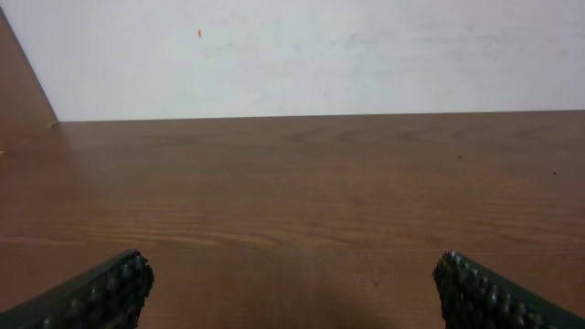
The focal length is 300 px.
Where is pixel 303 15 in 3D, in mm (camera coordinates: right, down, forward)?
(16, -259, 516)

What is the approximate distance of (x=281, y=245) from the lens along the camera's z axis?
12.44 inches

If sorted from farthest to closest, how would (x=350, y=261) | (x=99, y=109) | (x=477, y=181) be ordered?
(x=99, y=109), (x=477, y=181), (x=350, y=261)

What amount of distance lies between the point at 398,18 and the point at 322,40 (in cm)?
13.7

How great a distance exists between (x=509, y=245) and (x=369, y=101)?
36.3cm

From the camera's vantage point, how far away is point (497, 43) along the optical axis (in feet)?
1.74

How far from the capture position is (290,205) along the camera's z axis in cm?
37.1

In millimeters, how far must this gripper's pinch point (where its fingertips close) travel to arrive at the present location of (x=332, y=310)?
184

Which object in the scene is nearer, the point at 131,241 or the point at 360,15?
the point at 131,241

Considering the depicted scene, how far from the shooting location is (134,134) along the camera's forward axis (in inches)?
22.22

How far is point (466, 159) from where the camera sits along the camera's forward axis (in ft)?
1.46

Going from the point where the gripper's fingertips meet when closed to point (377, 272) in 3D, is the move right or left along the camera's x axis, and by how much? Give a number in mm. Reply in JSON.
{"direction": "right", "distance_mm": 79}

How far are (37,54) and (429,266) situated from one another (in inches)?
29.30

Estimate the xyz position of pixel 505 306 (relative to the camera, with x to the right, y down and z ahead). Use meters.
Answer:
(0.048, 0.033, 0.067)

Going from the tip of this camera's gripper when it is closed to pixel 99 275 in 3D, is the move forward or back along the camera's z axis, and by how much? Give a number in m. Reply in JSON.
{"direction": "back", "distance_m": 0.021}

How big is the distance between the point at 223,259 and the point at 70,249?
6.80 inches

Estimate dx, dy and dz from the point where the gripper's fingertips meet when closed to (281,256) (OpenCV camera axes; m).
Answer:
(-0.013, 0.060, 0.209)

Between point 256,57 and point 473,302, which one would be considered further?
point 256,57

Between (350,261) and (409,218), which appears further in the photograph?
(409,218)

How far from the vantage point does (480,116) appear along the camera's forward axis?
0.57m

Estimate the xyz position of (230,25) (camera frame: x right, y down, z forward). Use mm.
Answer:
(-114, -248, 525)

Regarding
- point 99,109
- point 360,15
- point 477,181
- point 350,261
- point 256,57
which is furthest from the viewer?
point 99,109

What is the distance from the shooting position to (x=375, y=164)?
0.45 m

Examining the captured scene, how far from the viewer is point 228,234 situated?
0.33 m

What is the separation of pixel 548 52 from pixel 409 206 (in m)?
0.45

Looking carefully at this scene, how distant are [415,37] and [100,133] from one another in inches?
24.46

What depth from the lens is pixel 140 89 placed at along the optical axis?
0.59 meters
